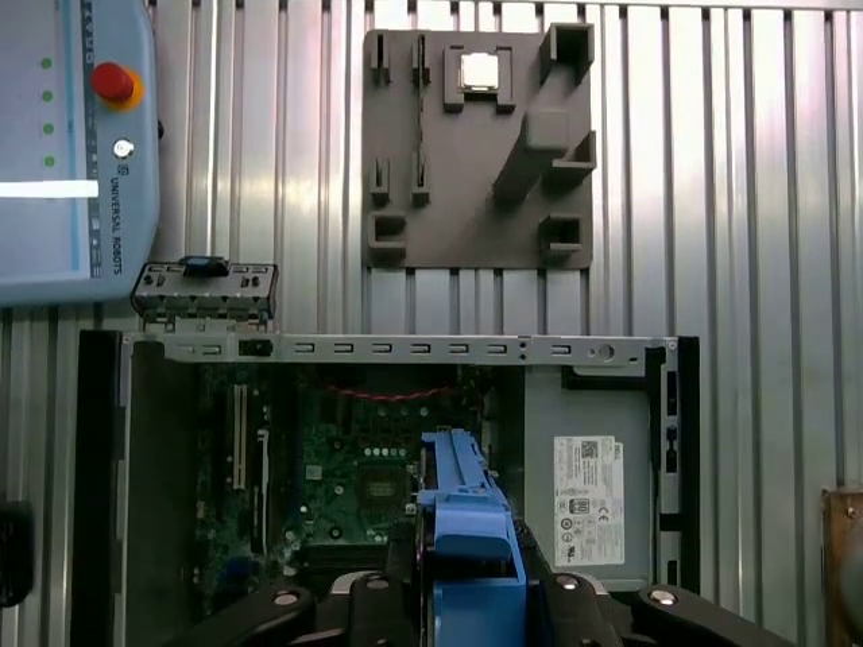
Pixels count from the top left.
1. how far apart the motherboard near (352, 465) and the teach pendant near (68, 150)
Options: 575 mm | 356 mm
356 mm
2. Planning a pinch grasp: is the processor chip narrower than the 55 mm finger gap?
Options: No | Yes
Yes
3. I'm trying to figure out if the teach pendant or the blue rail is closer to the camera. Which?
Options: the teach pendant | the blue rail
the blue rail
